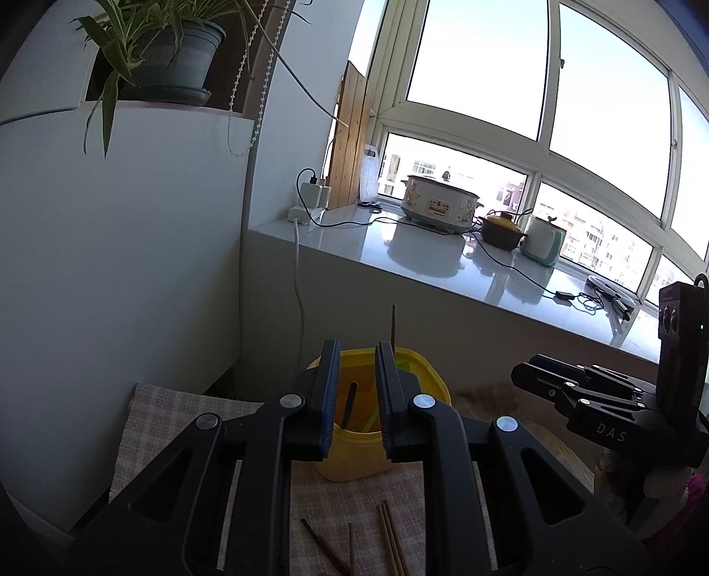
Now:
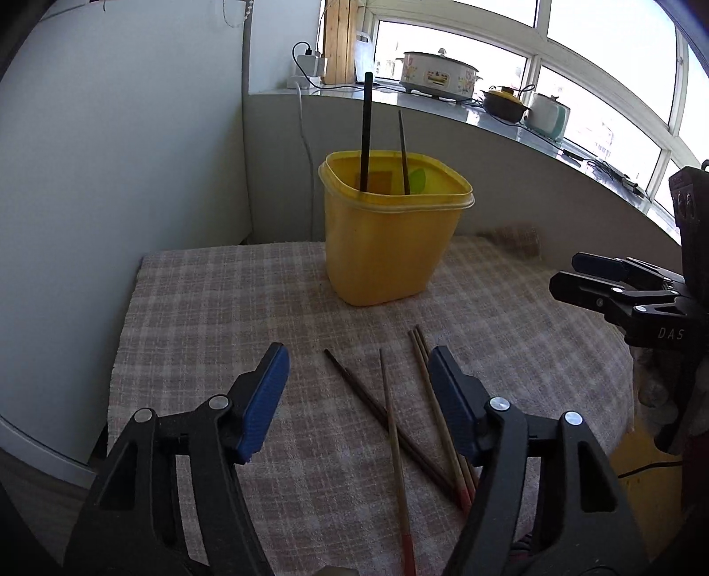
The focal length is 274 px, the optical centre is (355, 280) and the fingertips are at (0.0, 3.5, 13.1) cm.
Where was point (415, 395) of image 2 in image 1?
[377, 558]
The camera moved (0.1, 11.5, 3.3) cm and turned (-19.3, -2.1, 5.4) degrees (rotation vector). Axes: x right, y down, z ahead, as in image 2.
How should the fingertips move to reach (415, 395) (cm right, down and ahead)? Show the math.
Match in image 1: (377, 558)
Lens distortion: too large to triangulate
Depth by eye ≈ 22.9 cm
Right of the camera ≈ 5.5 cm
Down from the camera ≈ 10.4 cm
From the fingertips = (right, down, depth) - fingertips = (5.5, 10.4, 22.9) - (0.0, 3.5, 13.1) = (5.5, 6.9, 9.8) cm
Is that point where the fingertips would close? no
